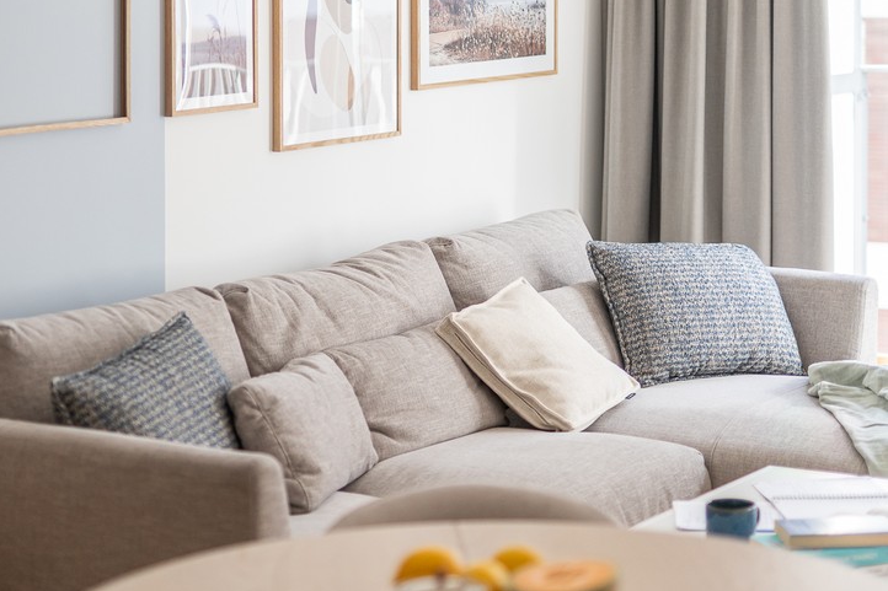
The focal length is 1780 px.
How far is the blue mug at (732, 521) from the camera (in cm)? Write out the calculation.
Endpoints: (705, 518), (759, 518)
True size ≈ 9.0 cm
Size in the image = 759 - 705 = 54 px
Depth = focal length * true size / size in the image = 1780 * 9.0 / 54 = 296.7 cm
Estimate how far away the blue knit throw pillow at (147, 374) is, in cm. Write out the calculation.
Endpoints: (51, 384), (229, 384)
True size ≈ 36.0 cm
Size in the image = 229 - 51 = 178 px
Depth = focal length * true size / size in the image = 1780 * 36.0 / 178 = 360.0 cm
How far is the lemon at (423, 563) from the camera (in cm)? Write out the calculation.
Endpoints: (393, 574), (461, 567)
True size ≈ 7.8 cm
Size in the image = sqrt((461 - 393)^2 + (574 - 567)^2) = 68 px
Depth = focal length * true size / size in the image = 1780 * 7.8 / 68 = 204.2 cm
